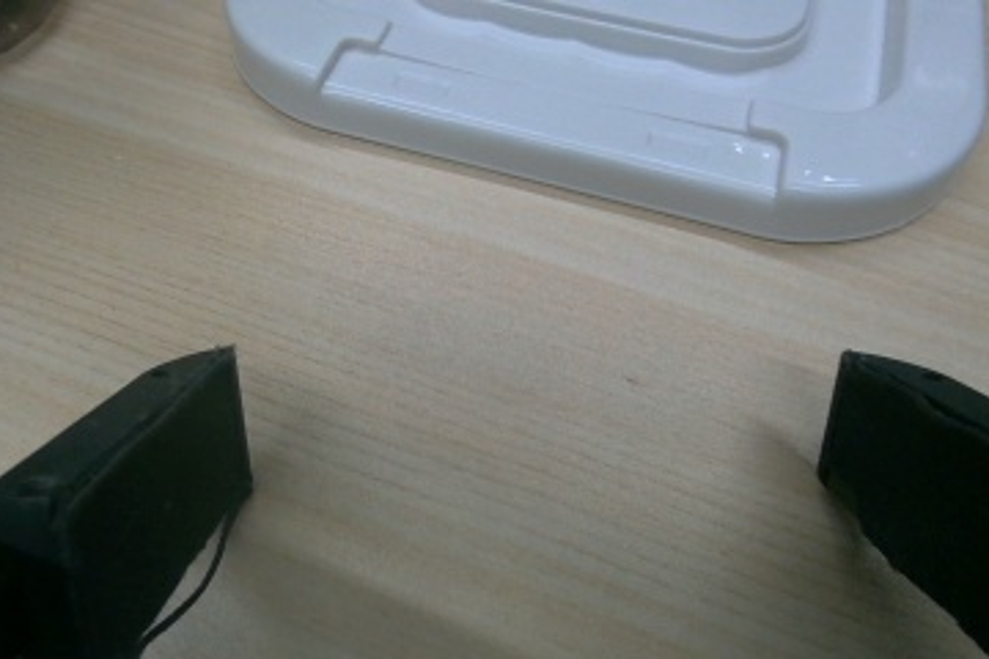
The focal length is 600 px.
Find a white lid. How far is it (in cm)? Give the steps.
Position in the image: (614, 83)
Edges: (303, 120), (982, 120)
Size in the image = 982 − 303 = 679 px
Physical size ≈ 13.8 cm
Depth = focal length × physical size / size in the image = 600 × 13.8 / 679 = 12.2 cm
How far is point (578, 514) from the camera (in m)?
0.093
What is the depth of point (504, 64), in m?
0.130
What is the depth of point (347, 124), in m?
0.127
